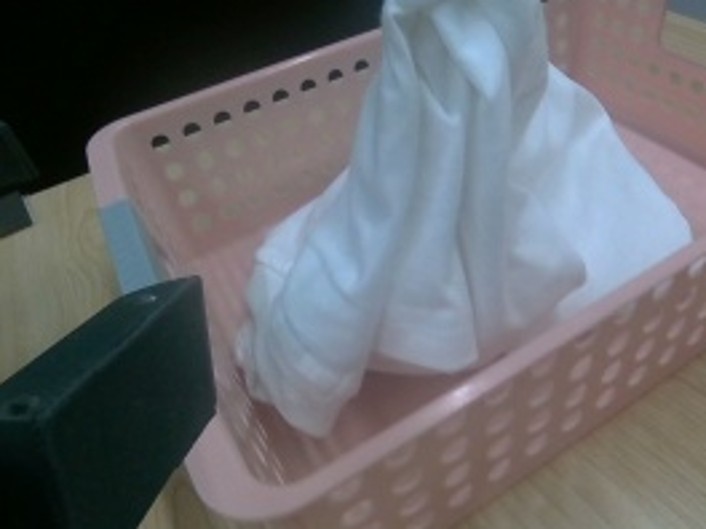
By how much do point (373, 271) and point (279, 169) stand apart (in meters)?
0.15

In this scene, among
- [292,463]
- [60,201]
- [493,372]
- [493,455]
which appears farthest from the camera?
[60,201]

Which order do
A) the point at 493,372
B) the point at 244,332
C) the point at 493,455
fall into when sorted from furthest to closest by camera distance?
the point at 244,332 > the point at 493,455 > the point at 493,372

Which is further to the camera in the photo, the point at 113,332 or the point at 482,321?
the point at 482,321

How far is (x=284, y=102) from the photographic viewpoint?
0.960 ft

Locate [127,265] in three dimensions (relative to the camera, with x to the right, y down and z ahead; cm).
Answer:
(-7.0, 0.0, 19.3)

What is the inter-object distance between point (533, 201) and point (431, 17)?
0.219 feet

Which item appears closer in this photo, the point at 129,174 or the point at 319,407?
the point at 319,407

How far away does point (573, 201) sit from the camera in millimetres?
252

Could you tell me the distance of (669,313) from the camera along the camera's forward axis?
0.17 metres

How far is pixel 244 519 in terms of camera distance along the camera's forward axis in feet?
0.41

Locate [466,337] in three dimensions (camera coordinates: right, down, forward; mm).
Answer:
(35, 23, 176)

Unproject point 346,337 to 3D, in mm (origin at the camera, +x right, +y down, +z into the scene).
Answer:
(-1, 23, 181)

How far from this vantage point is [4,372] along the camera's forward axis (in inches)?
11.51

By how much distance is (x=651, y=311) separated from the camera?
162mm

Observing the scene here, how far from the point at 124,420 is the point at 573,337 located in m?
0.10

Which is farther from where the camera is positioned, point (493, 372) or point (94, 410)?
point (493, 372)

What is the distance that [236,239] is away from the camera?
32.1 cm

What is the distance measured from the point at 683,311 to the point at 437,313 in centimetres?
8.1

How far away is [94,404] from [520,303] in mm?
141

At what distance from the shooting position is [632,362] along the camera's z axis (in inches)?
7.05

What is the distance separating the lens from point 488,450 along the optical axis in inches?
6.51
